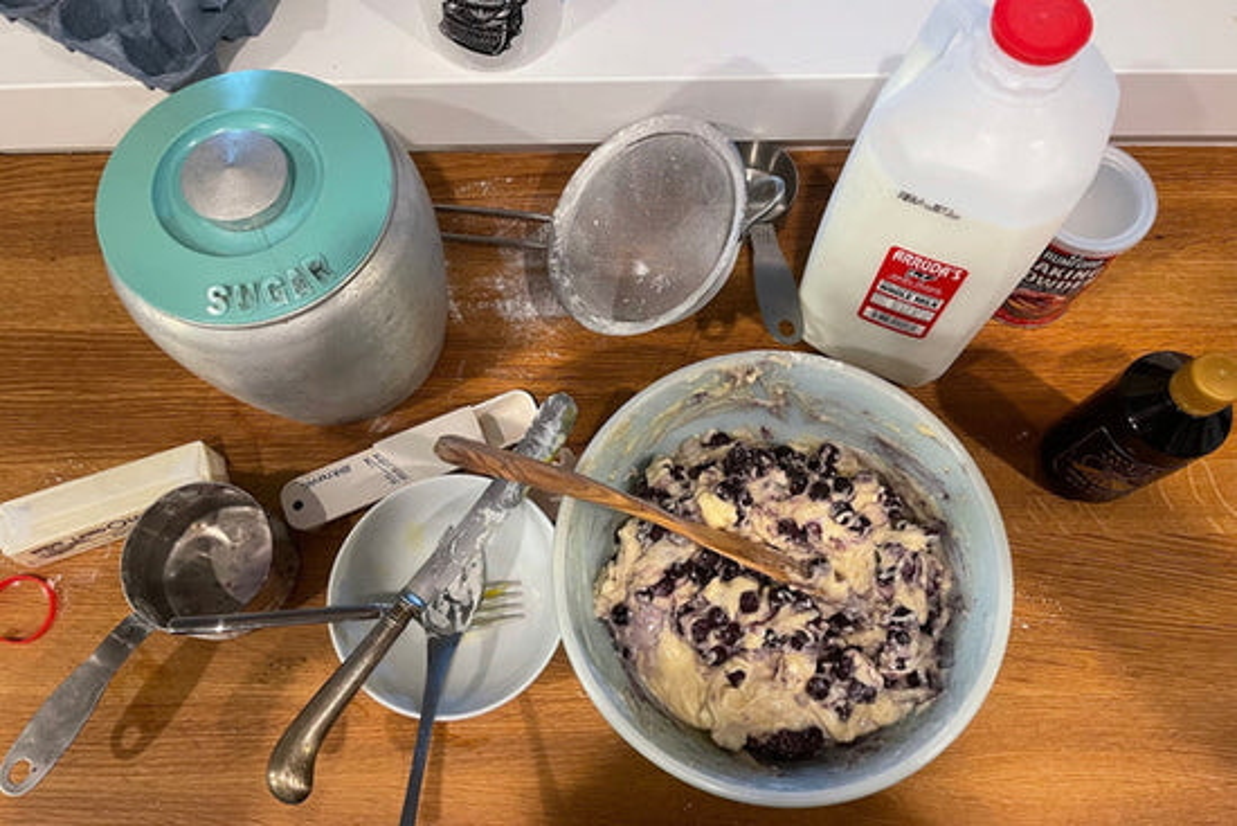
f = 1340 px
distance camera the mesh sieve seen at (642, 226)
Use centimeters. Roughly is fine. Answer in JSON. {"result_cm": 72}
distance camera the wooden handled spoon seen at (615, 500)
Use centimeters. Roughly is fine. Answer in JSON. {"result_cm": 60}
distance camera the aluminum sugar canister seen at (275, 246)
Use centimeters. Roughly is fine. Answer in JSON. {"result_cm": 59}
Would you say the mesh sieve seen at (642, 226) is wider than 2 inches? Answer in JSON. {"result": true}
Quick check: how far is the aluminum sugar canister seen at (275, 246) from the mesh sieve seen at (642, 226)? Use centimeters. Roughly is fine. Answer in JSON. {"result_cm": 21}
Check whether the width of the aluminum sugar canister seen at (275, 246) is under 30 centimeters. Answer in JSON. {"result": true}
